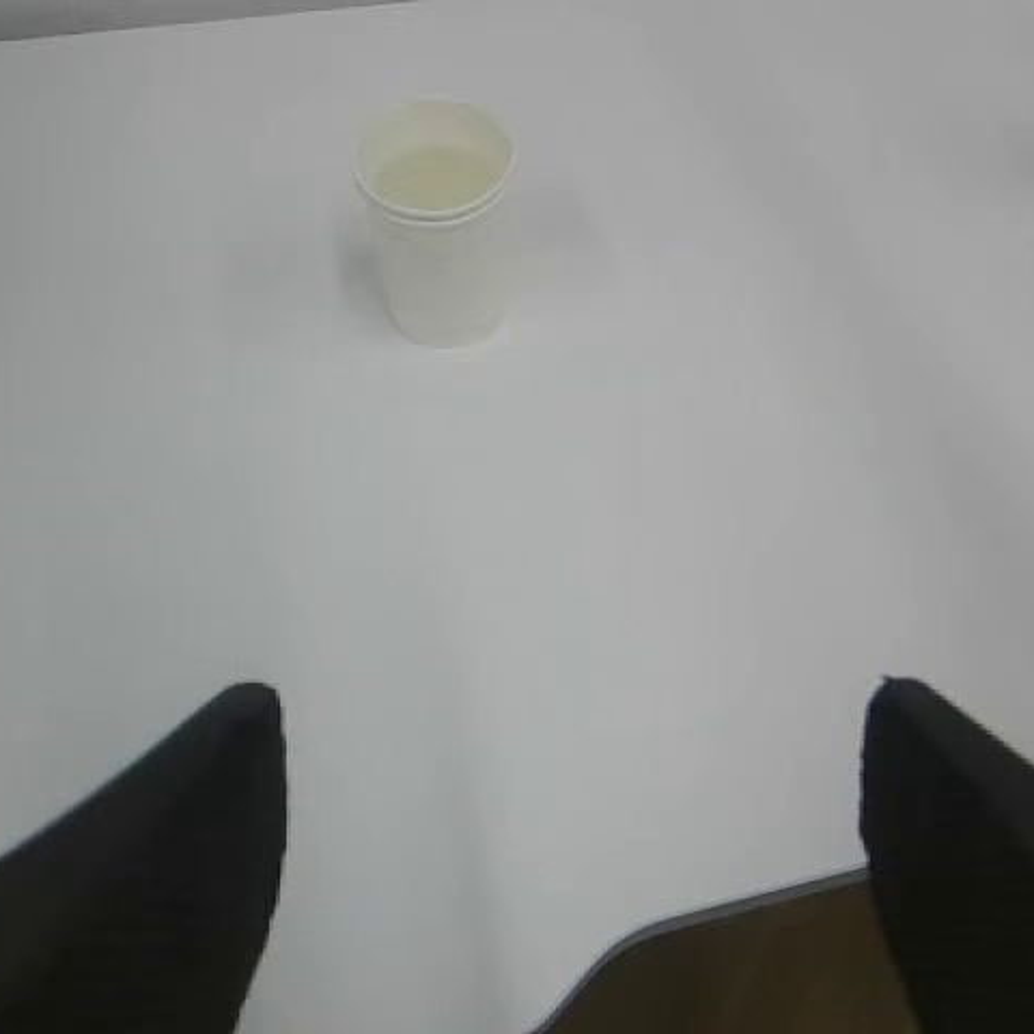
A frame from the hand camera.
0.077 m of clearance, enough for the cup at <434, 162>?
Yes.
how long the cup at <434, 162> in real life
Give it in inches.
4.1 in, roughly.
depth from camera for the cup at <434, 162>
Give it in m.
It's 0.462 m away.
